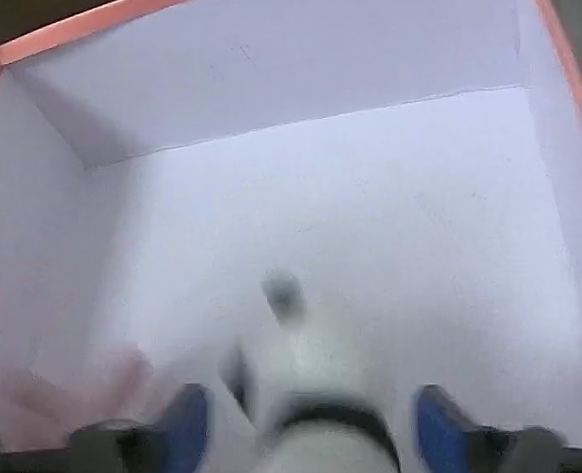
depth of point (191, 184)
36.7 centimeters

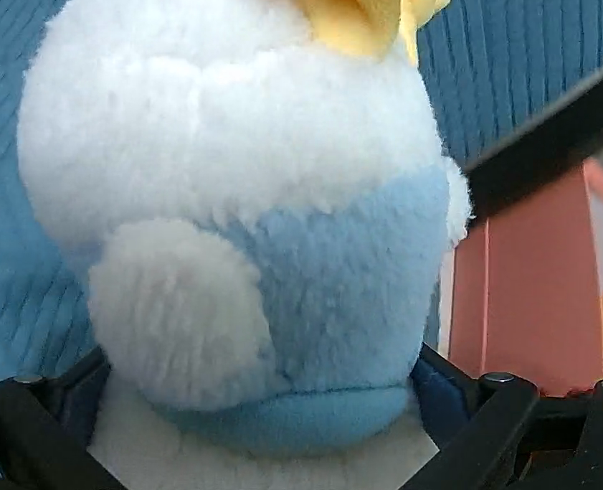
depth of point (213, 98)
8.4 centimeters

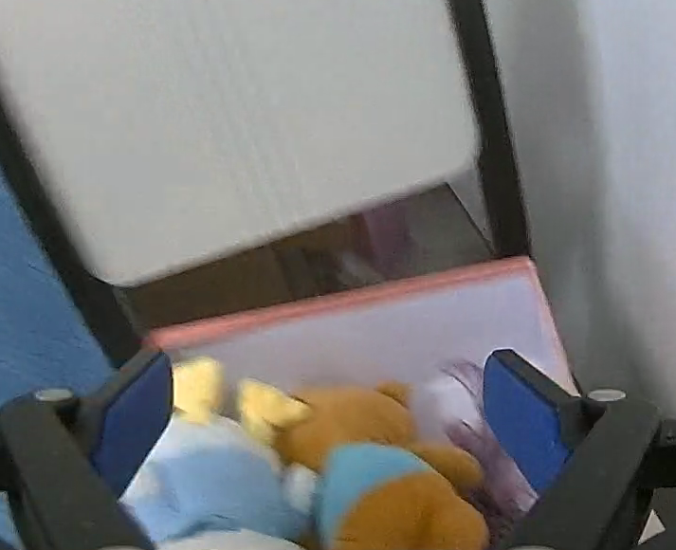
depth of point (4, 244)
50.2 centimeters

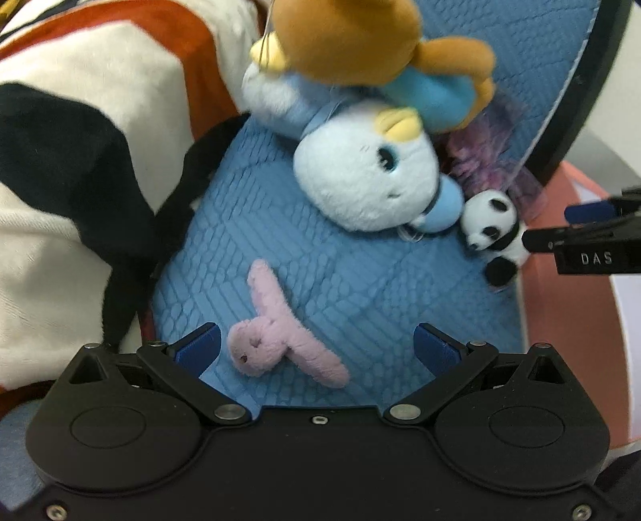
depth of point (468, 55)
17.1 centimeters

